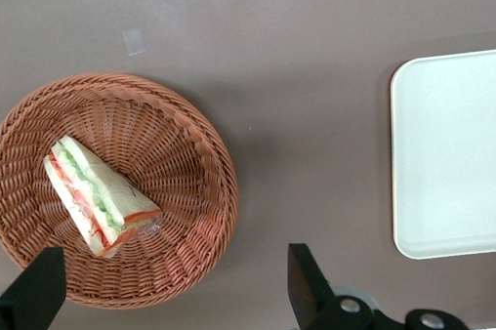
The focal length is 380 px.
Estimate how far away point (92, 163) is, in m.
0.423
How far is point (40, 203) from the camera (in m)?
0.488
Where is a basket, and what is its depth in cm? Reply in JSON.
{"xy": [180, 150], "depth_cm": 46.8}
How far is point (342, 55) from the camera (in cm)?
45.2
